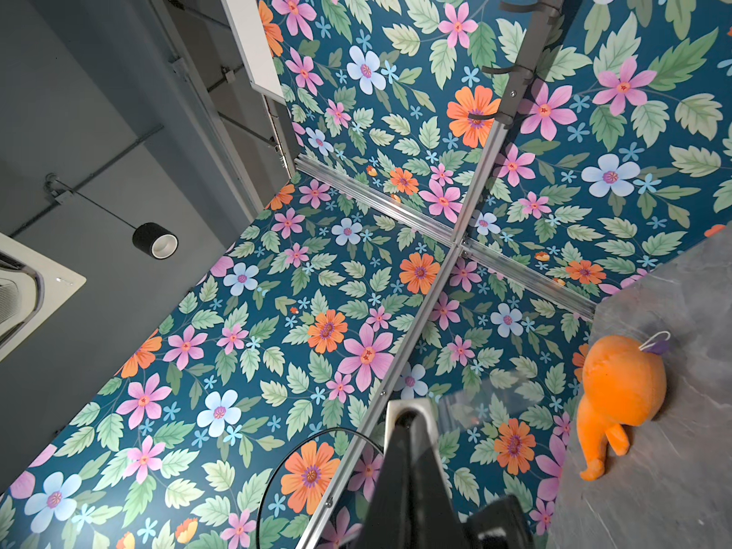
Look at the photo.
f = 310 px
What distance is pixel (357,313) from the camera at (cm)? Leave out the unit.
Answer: 77.6
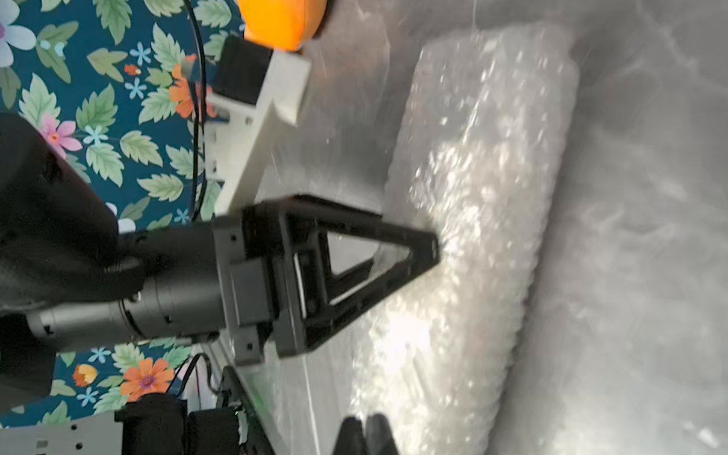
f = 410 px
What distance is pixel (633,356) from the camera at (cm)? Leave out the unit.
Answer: 18.5
